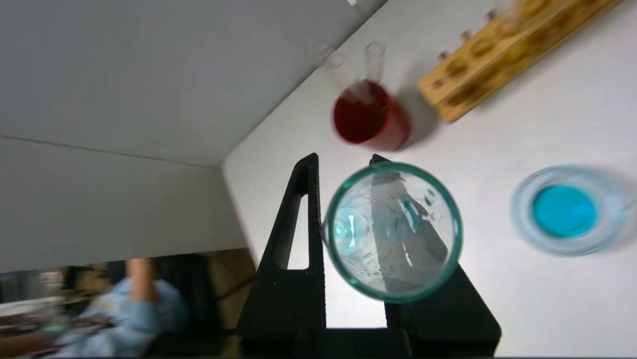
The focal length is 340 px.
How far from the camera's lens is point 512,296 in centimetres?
38.3

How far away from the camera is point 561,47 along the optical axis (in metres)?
0.378

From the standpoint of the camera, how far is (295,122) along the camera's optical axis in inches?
23.16

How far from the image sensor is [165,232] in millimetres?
861

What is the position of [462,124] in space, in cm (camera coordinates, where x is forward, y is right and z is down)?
(43.0, 18.4, -7.1)

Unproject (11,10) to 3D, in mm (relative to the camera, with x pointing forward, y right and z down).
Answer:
(317, -294, -162)

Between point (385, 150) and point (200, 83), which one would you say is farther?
point (200, 83)

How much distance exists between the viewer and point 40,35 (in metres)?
0.346

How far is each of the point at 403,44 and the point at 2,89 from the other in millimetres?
503

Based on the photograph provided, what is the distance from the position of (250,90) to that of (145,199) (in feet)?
1.111

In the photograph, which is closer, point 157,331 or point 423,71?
point 423,71

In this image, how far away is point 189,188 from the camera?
73.2 centimetres

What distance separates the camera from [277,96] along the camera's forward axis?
599 millimetres

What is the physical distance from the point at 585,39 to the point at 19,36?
0.599 meters

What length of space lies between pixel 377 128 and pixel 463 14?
0.606ft

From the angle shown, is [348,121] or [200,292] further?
[200,292]

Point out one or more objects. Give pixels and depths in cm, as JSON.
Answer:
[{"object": "blue shirt", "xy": [137, 316], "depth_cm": 94.3}]

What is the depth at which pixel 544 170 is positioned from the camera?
14.81 inches
